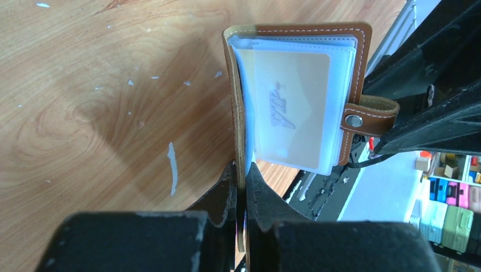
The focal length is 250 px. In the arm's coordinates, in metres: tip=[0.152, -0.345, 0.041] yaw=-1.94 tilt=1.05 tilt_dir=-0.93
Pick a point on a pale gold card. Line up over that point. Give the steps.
Pale gold card: at (289, 113)
Spot straight below the gripper: (209, 160)
Offset right in the picture ≈ 0.016 m
Offset up in the picture ≈ 0.033 m
Picture right, in the arm's axes = (cos(yaw), sin(yaw)) = (cos(-1.94), sin(-1.94)) = (-0.361, -0.933)
Picture up, in the arm's axes = (-sin(yaw), cos(yaw)) = (0.933, -0.361)
Move = offset right × picture right + offset up × picture up = 0.016 × (-0.361, -0.933) + 0.033 × (0.933, -0.361) = (0.025, -0.027) m
New position = tip + move = (0.152, -0.345) + (0.025, -0.027) = (0.177, -0.372) m
Length of the move = √(0.025² + (-0.027)²) = 0.037 m
Lined up to begin with (within 0.02 m)? 0.037 ≥ 0.02, so no
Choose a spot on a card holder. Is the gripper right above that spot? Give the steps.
Card holder: at (361, 68)
Spot straight below the gripper: (209, 160)
Offset right in the picture ≈ 0.028 m
Offset up in the picture ≈ 0.056 m
Picture right, in the arm's axes = (cos(yaw), sin(yaw)) = (cos(-1.94), sin(-1.94)) = (-0.361, -0.933)
Picture up, in the arm's axes = (-sin(yaw), cos(yaw)) = (0.933, -0.361)
Move = offset right × picture right + offset up × picture up = 0.028 × (-0.361, -0.933) + 0.056 × (0.933, -0.361) = (0.042, -0.046) m
New position = tip + move = (0.152, -0.345) + (0.042, -0.046) = (0.194, -0.391) m
Length of the move = √(0.042² + (-0.046)²) = 0.062 m
Lined up (within 0.02 m)? 0.062 ≥ 0.02, so no
